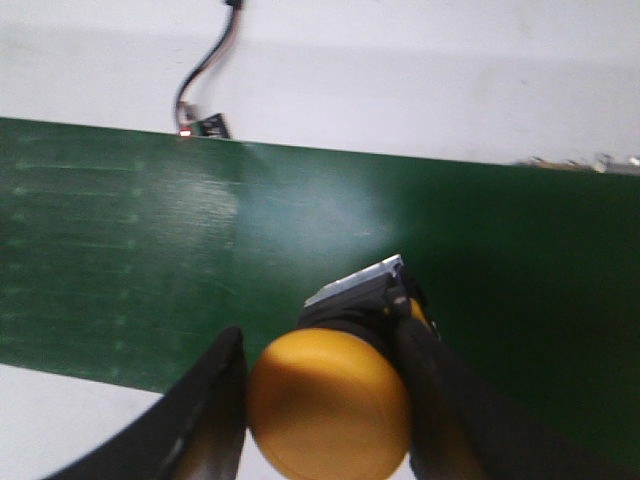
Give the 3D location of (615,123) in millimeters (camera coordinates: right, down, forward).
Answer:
(170, -62, 287)

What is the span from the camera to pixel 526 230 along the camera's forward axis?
9.17 inches

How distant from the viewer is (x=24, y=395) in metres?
0.359

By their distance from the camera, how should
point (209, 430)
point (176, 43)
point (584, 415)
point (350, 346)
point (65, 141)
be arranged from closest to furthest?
1. point (209, 430)
2. point (350, 346)
3. point (584, 415)
4. point (65, 141)
5. point (176, 43)

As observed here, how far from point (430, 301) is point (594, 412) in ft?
0.296

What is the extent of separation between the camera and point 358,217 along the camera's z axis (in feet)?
0.811

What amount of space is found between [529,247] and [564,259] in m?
0.016

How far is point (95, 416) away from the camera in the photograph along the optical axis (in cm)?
35.3

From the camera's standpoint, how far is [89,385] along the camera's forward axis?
353mm

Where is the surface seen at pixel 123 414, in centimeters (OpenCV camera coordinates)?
(-14.2, 13.1, 35.1)

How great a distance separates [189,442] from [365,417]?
0.038 meters

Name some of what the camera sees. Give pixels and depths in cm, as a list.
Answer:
- yellow button (330,400): 9.8 cm

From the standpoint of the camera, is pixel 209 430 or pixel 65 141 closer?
pixel 209 430

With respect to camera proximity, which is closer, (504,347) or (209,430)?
(209,430)

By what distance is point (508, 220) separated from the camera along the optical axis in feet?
0.768

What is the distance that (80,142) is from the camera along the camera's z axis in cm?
27.0

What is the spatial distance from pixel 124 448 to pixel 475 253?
19.8 centimetres

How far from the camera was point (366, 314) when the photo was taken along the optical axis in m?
0.122
